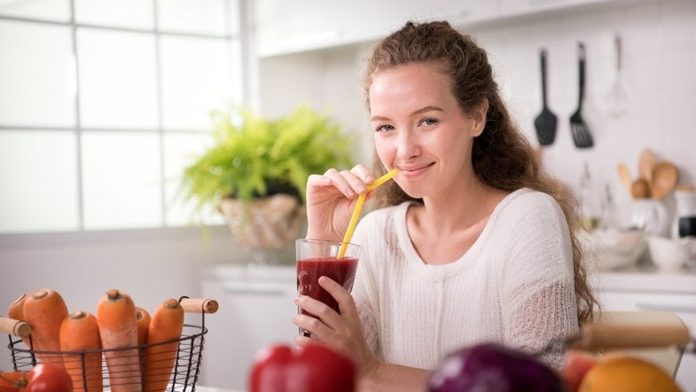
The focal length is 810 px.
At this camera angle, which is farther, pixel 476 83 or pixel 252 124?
pixel 252 124

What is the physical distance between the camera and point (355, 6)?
3.76 m

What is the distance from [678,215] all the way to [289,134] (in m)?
1.68

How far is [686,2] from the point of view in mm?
3137

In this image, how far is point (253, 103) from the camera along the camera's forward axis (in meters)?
4.30

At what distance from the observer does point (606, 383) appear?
65 centimetres

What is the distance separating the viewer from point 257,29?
13.9 feet

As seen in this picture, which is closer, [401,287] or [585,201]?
[401,287]

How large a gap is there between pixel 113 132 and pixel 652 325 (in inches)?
134

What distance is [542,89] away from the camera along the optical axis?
11.5ft

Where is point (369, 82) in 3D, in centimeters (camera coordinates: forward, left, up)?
(185, -5, 26)

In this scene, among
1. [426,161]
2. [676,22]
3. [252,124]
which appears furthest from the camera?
[252,124]

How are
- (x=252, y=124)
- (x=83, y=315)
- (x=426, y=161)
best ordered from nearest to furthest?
(x=83, y=315) < (x=426, y=161) < (x=252, y=124)

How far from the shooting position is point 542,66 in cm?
351

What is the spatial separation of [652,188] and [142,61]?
243 centimetres

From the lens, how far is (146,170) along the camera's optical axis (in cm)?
395

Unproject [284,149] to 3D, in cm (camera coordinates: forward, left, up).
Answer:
(372, 29, 21)

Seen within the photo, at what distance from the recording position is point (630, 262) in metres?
2.98

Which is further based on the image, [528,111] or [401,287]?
[528,111]

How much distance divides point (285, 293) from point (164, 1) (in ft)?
5.30

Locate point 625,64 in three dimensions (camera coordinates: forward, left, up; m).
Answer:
(3.31, -1.14, 0.54)

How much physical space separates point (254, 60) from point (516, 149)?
8.46 feet

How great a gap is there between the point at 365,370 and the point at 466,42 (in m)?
0.78
